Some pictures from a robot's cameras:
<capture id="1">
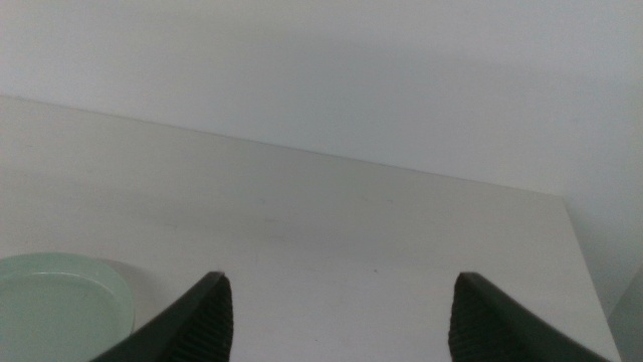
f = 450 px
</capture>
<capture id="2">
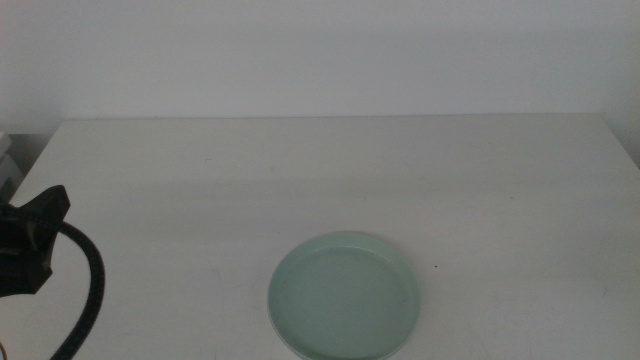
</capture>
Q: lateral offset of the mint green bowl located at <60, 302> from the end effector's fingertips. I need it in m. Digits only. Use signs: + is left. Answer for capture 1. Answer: +0.24
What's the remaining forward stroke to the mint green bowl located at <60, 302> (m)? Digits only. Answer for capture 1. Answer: 0.24
